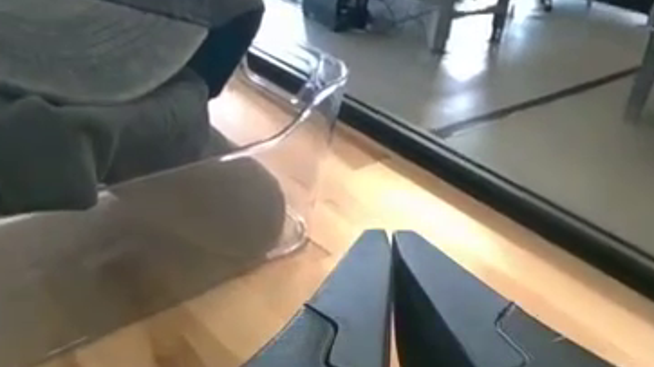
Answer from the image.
Q: How far does the camera sit from the spot at (x=533, y=62)? Round it. Reply in plain English.
A: Somewhere near 340 cm.
Q: How far does the camera sit from the spot at (x=141, y=65)? Round it. Reply in plain English.
A: Somewhere near 24 cm.
Q: How far does the camera sit from the spot at (x=347, y=366)? Round it. Reply in plain English.
A: Somewhere near 6 cm.
Q: How far does the camera sit from the spot at (x=615, y=208)? Round it. Reply in plain English.
A: Somewhere near 206 cm.
Q: How far does the camera sit from the spot at (x=580, y=302)? Round it. Reply in plain English.
A: Somewhere near 33 cm.
Q: How far does the camera sit from the spot at (x=369, y=326)? Round it. Reply in plain English.
A: Somewhere near 7 cm.
Q: I'd like the distance from the camera to the spot at (x=49, y=161). Round it. Reply in plain English.
A: It's about 20 cm away.
Q: Using depth, how far is the spot at (x=615, y=208) from the spot at (x=533, y=62)? Round it. Reply in plain English.
A: 157 cm
